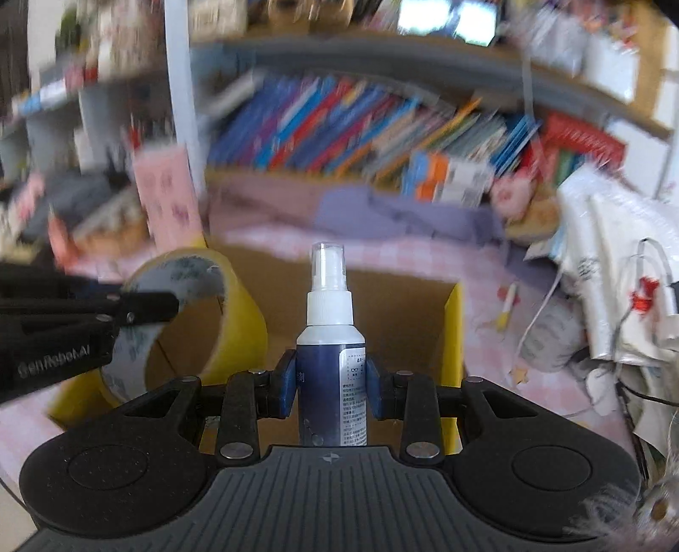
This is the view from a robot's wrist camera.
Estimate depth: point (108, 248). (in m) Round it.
It's roughly 0.42m from the lens.
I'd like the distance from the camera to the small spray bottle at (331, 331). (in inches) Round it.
The camera is 5in from the small spray bottle at (331, 331).
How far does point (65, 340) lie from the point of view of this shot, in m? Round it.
Approximately 0.08m.
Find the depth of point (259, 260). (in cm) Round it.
Close to 27cm.
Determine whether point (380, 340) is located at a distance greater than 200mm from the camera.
yes
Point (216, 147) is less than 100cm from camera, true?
yes
